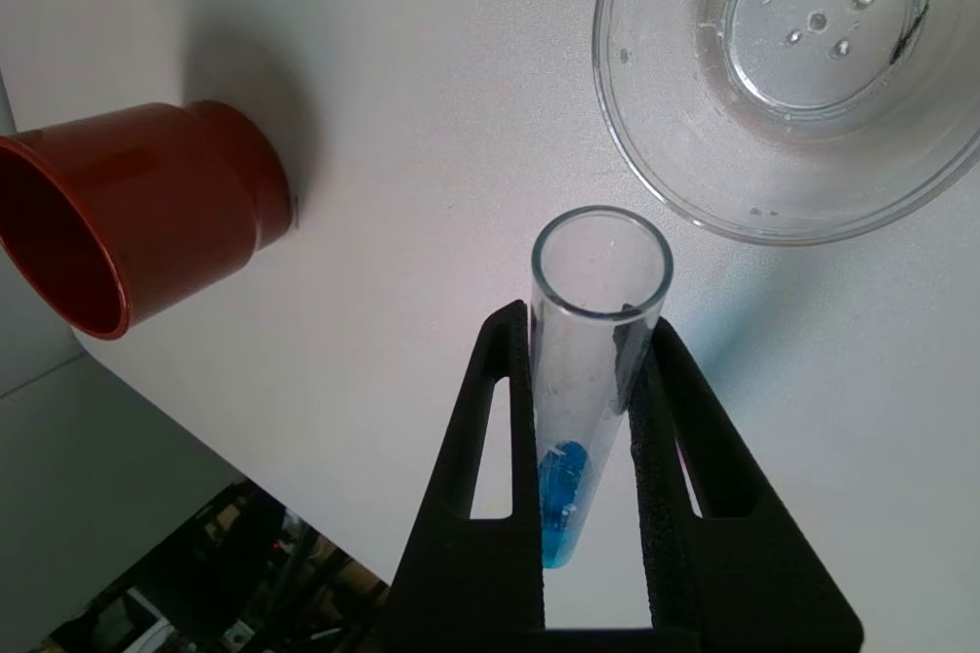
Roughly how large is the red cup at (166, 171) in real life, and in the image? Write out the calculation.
Actual size ≈ 11.4 cm
Opposite edges: (12, 259), (252, 123)
Apparent size = √((252 − 12)² + (259 − 123)²) = 276 px
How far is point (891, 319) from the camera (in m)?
0.190
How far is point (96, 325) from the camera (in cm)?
26.4
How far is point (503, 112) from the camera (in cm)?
22.0
